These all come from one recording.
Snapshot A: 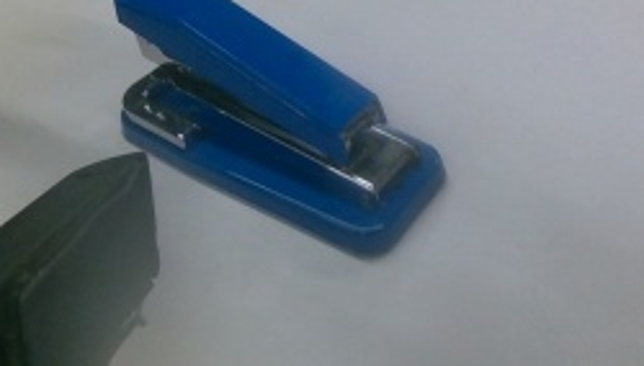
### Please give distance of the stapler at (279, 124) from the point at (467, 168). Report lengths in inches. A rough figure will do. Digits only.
3

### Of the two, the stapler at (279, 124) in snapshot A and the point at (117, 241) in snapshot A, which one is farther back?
stapler at (279, 124) in snapshot A

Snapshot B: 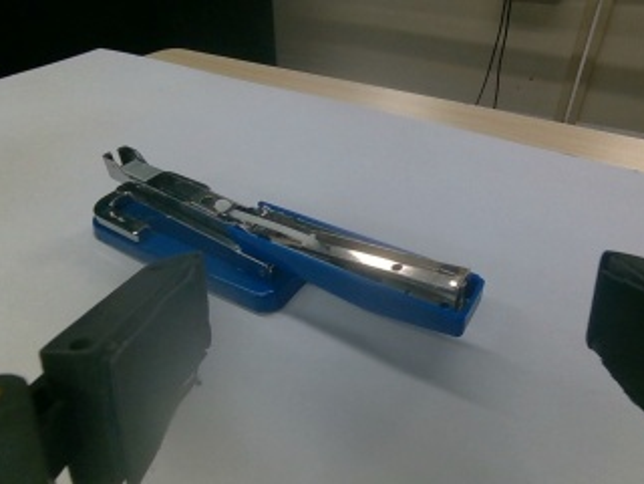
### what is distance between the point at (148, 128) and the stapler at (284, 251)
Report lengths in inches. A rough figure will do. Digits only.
9

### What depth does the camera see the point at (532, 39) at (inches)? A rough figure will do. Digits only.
47

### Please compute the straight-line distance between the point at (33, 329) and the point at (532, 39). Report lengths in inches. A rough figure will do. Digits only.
54

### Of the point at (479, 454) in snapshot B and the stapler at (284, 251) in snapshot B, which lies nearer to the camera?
point at (479, 454) in snapshot B

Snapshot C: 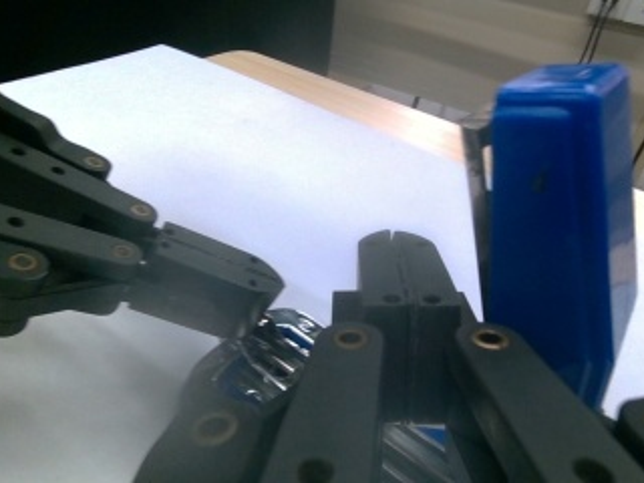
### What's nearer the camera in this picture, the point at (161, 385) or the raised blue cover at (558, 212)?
raised blue cover at (558, 212)

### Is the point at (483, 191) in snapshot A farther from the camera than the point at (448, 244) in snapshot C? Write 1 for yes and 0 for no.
0

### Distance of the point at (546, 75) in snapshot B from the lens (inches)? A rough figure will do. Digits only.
48

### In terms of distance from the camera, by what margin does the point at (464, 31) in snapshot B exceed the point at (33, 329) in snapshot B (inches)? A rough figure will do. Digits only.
40

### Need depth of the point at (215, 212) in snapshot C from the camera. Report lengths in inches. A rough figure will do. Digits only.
10

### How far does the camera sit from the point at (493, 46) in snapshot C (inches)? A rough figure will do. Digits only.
46

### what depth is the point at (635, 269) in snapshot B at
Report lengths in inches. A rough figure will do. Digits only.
3

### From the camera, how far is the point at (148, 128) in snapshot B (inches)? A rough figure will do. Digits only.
15

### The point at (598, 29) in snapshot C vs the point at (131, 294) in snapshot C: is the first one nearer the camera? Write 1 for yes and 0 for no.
0

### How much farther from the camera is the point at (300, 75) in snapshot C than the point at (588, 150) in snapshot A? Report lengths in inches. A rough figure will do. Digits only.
10

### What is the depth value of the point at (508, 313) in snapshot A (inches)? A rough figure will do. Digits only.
6

